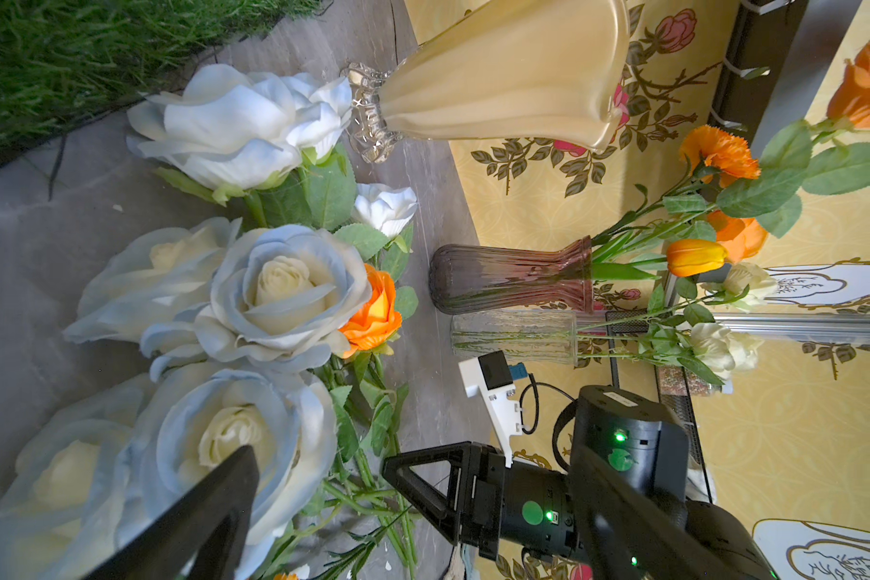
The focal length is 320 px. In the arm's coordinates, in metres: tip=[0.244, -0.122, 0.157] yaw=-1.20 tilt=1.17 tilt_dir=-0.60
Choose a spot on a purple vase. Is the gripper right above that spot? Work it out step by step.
Purple vase: at (478, 279)
Going straight down, the gripper lands at: (238, 422)
Error right in the image ~ 0.368 m
Error up in the image ~ 0.080 m
Image right, in the arm's axes = (cos(yaw), sin(yaw)) = (cos(-1.20), sin(-1.20)) = (0.362, -0.932)
Image up, in the arm's axes = (-sin(yaw), cos(yaw)) = (0.932, 0.362)
Move = error right * image right + error up * image up = 0.368 * (0.362, -0.932) + 0.080 * (0.932, 0.362) = (0.208, -0.314) m
New position = tip + move = (0.244, -0.122) + (0.208, -0.314) = (0.452, -0.436) m
Length of the move = sqrt(0.208**2 + (-0.314)**2) = 0.377 m
Lined up (within 0.02 m)? 0.377 >= 0.02, so no
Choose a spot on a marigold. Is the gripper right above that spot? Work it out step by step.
Marigold: at (723, 150)
Going straight down, the gripper lands at: (238, 422)
Error right in the image ~ 0.305 m
Error up in the image ~ 0.178 m
Image right, in the arm's axes = (cos(yaw), sin(yaw)) = (cos(-1.20), sin(-1.20)) = (0.362, -0.932)
Image up, in the arm's axes = (-sin(yaw), cos(yaw)) = (0.932, 0.362)
Move = error right * image right + error up * image up = 0.305 * (0.362, -0.932) + 0.178 * (0.932, 0.362) = (0.276, -0.220) m
New position = tip + move = (0.244, -0.122) + (0.276, -0.220) = (0.520, -0.342) m
Length of the move = sqrt(0.276**2 + (-0.220)**2) = 0.353 m
Lined up (within 0.02 m)? 0.353 >= 0.02, so no
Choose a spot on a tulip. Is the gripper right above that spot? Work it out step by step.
Tulip: at (694, 256)
Going straight down, the gripper lands at: (238, 422)
Error right in the image ~ 0.317 m
Error up in the image ~ 0.087 m
Image right, in the arm's axes = (cos(yaw), sin(yaw)) = (cos(-1.20), sin(-1.20)) = (0.362, -0.932)
Image up, in the arm's axes = (-sin(yaw), cos(yaw)) = (0.932, 0.362)
Move = error right * image right + error up * image up = 0.317 * (0.362, -0.932) + 0.087 * (0.932, 0.362) = (0.196, -0.264) m
New position = tip + move = (0.244, -0.122) + (0.196, -0.264) = (0.440, -0.386) m
Length of the move = sqrt(0.196**2 + (-0.264)**2) = 0.329 m
Lined up (within 0.02 m)? 0.329 >= 0.02, so no
